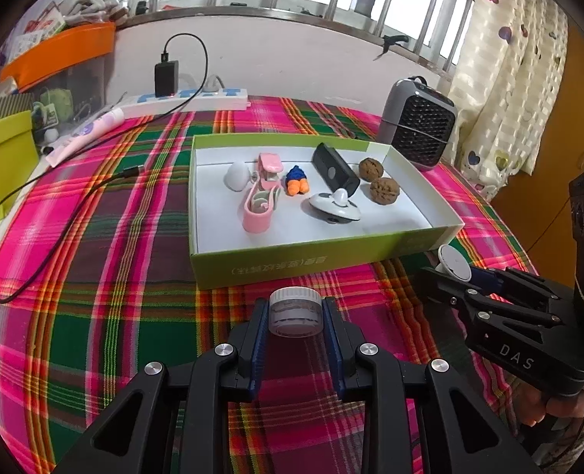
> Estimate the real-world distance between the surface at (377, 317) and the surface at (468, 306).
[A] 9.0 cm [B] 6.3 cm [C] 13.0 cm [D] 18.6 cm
B
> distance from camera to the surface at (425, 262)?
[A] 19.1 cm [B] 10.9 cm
A
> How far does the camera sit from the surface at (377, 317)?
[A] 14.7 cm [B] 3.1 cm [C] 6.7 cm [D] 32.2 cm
A
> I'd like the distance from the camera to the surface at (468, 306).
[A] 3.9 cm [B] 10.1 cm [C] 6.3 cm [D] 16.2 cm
B
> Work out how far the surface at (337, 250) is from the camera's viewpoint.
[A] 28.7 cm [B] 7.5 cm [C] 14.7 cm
C
